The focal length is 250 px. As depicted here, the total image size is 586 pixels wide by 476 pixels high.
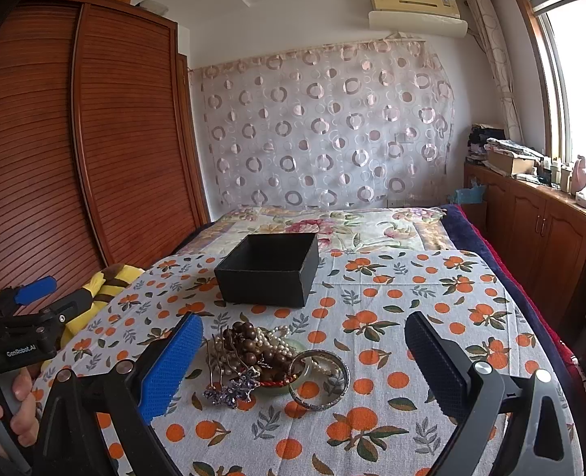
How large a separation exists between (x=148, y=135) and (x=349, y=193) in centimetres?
169.5

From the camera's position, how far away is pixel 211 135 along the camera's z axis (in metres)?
2.21

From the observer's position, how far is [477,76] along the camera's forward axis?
1.43 metres

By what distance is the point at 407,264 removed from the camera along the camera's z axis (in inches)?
15.19

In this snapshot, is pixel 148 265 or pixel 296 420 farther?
pixel 148 265

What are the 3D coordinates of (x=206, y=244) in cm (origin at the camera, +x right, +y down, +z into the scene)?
(-41.9, 2.8, 116.0)

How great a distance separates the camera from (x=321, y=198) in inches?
88.81

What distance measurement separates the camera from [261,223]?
57.00 inches

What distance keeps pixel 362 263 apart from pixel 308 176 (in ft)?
6.18

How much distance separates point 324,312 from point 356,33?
2.34 m

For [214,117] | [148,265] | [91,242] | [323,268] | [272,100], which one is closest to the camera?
[323,268]

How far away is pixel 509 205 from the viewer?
1.17m

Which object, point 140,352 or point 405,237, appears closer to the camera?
point 140,352

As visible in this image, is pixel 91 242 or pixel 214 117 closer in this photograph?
pixel 91 242

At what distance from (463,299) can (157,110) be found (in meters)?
1.47

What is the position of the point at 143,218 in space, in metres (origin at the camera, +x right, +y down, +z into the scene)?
(-0.722, -0.098, 1.047)

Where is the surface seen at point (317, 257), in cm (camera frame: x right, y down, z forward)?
(4.1, 3.2, 41.3)

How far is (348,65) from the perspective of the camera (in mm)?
1723

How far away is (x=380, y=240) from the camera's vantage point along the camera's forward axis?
1.09 m

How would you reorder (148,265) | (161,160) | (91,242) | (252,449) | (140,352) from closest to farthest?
(252,449), (140,352), (91,242), (148,265), (161,160)

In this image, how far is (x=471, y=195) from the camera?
4.919ft

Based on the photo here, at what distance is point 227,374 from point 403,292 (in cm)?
25.4

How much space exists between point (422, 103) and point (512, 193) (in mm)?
1076
